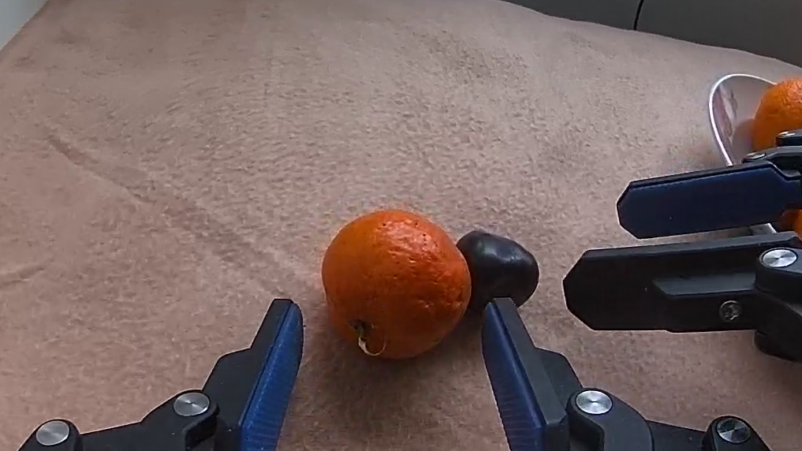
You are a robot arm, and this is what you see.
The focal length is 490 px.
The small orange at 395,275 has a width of 0.038 m.
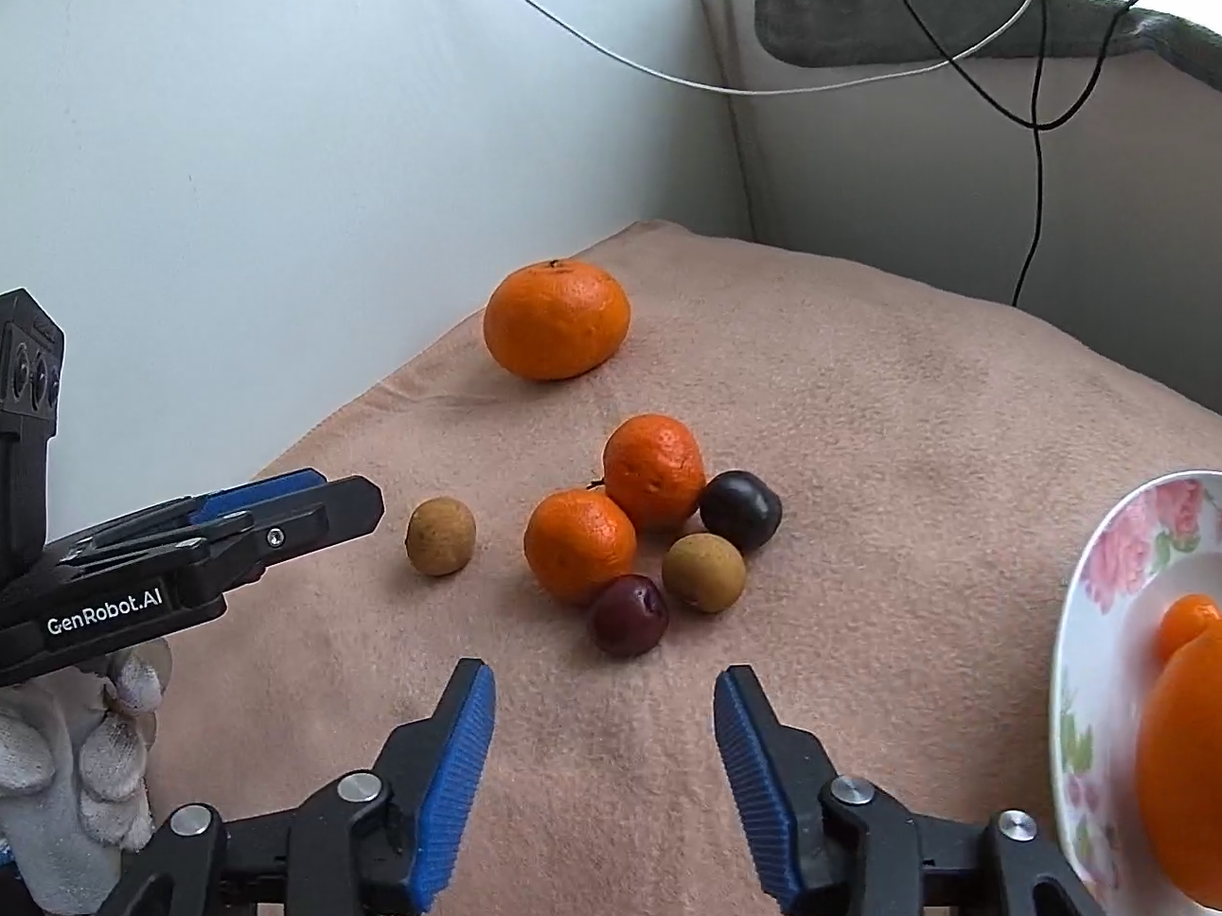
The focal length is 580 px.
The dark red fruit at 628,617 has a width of 0.025 m.
